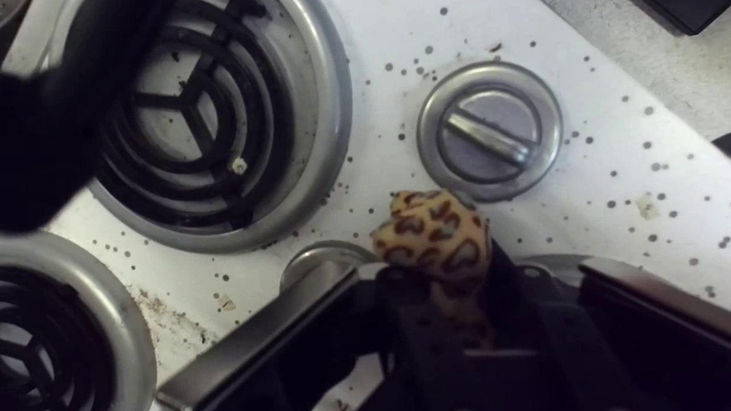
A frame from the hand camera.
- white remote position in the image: not visible
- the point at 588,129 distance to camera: 171 mm
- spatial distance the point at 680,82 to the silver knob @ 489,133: 729 mm
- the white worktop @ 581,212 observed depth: 179 mm
